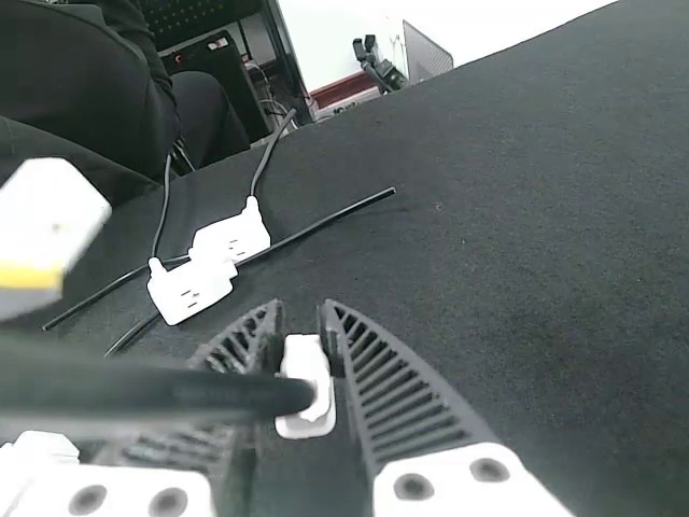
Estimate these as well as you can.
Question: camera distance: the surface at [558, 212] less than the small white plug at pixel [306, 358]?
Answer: nope

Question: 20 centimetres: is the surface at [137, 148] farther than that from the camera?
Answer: yep

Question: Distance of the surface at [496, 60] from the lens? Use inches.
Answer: 16.6 inches

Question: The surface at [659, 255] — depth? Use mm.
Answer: 259 millimetres

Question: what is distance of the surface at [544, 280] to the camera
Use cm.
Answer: 27.0 centimetres

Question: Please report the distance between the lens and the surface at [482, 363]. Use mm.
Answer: 250 millimetres

